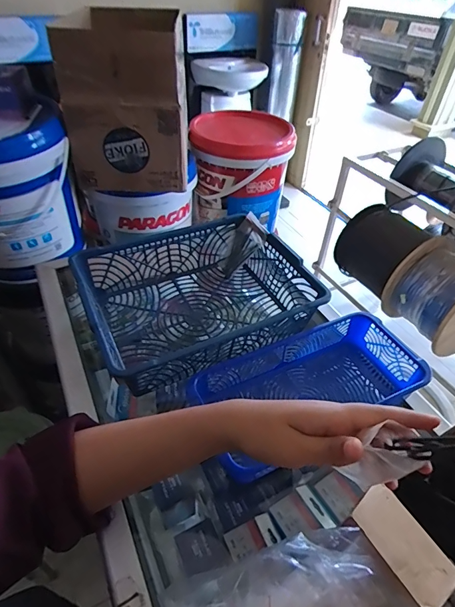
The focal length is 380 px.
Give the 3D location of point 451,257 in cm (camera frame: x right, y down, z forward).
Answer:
(75.4, -15.6, 126.8)

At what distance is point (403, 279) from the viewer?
52.00 inches

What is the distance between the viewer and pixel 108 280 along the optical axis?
56.5cm

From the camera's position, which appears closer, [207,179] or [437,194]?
[207,179]

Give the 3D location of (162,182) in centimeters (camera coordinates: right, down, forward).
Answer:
(-14.9, -27.7, 86.4)

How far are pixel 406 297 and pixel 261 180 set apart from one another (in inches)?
26.18

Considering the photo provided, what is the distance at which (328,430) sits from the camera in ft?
0.837

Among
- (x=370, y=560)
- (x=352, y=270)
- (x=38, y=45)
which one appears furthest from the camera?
(x=38, y=45)

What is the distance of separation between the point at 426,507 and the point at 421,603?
0.263 ft

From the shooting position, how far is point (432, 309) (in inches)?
48.68

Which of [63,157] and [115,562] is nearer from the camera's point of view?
[115,562]

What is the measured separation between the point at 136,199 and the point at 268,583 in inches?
32.91

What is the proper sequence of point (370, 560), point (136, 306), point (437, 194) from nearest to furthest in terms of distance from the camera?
point (370, 560), point (136, 306), point (437, 194)

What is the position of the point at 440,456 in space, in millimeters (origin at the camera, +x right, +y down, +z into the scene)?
(191, 138, 338)

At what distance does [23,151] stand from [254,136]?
2.149ft

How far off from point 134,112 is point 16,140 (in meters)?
0.233

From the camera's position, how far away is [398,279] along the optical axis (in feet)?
4.356

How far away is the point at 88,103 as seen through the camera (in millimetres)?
751

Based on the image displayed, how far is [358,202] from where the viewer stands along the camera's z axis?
1.713m

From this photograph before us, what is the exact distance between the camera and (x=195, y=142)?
1.095m

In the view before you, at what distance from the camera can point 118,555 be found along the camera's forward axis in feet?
1.084

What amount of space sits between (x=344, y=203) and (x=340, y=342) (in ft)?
4.477

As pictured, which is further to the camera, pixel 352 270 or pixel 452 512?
pixel 352 270
